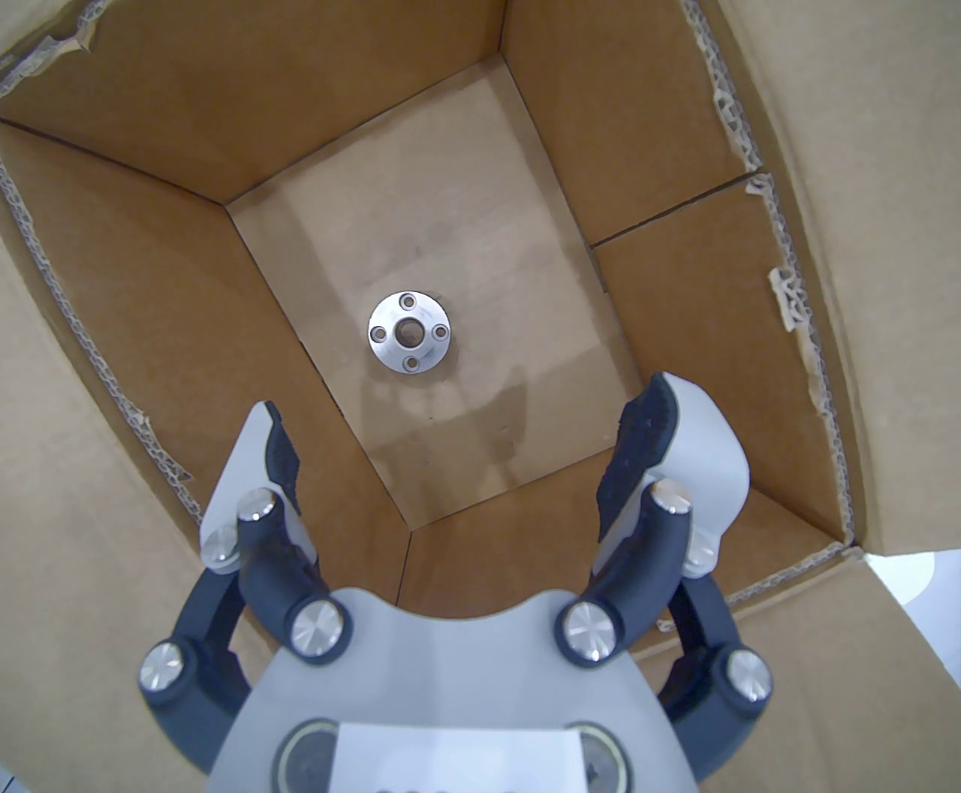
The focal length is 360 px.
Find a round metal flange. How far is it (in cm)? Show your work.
Position in the image: (408, 329)
Edge pixels: (368, 332), (450, 332)
Span in the image = 450 - 368 = 82 px
True span ≈ 5.6 cm
Distance = focal length · true span / span in the image = 360 · 5.6 / 82 = 24.6 cm
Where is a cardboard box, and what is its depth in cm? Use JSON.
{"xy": [616, 191], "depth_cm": 18.5}
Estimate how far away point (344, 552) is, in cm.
20.5
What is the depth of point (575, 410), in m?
0.277
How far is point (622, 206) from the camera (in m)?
0.187
